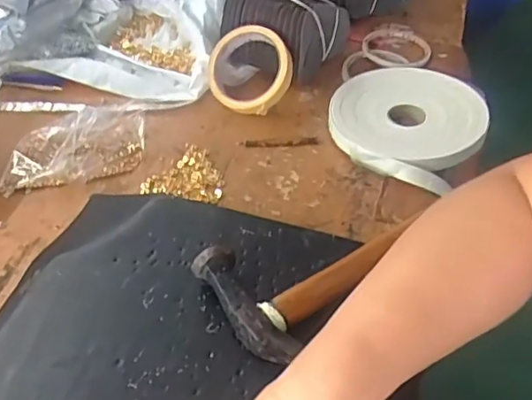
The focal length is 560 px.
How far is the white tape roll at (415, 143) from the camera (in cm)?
60.4
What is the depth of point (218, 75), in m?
0.609
